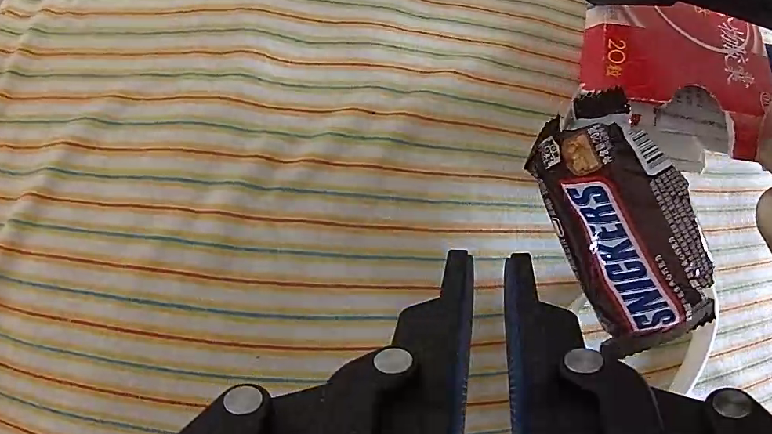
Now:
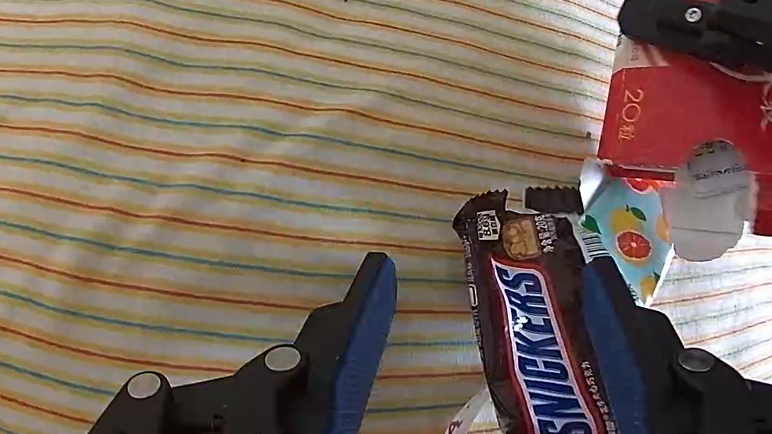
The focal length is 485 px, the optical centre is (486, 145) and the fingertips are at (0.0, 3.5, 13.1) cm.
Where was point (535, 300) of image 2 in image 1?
[606, 209]
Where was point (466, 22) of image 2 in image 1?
[536, 2]
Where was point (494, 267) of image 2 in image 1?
[565, 190]
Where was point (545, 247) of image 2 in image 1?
[604, 158]
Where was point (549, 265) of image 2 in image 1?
[611, 174]
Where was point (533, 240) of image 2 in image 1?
[591, 153]
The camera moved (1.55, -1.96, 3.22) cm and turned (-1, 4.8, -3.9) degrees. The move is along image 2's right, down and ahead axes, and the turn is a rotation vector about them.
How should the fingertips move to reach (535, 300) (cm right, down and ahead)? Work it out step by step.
Same point in image 1: (606, 209)
Lens distortion: small
With the camera's turn undone = (606, 209) rotated by (1, -4.8, 3.9) degrees = (559, 206)
Parallax in y = 206 - 300 = -94 px
Pixels from centre = 206 - 145 = 61 px
Depth = (focal length · move down - pixels from centre · move ahead) / parallax = (485 · (-1.96) - 61 · 3.22) / (-94) = (-950.6 - 196.42) / (-94) = -1147.02 / (-94) = 12.2 cm
Right of the camera ≈ 1.3 cm
Down from the camera ≈ 4.1 cm
Offset = (right, down, depth) - fingertips = (1.3, 4.1, 12.2) - (0.0, 3.5, 13.1) = (1.3, 0.6, -0.9) cm
Would the fingertips close on that exact spot? yes
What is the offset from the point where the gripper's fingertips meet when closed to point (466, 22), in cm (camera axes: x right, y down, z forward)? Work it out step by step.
Same point in image 1: (536, 2)
Lens distortion: too large to triangulate
Depth by eye ≈ 16.9 cm
Right of the camera = (x - centre x) · depth / focal length = (466 - 486) · 16.9 / 485 = -0.7 cm
Down from the camera = (y - centre y) · depth / focal length = (22 - 145) · 16.9 / 485 = -4.3 cm
Offset = (right, down, depth) - fingertips = (-0.7, -4.3, 16.9) - (0.0, 3.5, 13.1) = (-0.7, -7.8, 3.8) cm
Would the fingertips close on that exact spot? no
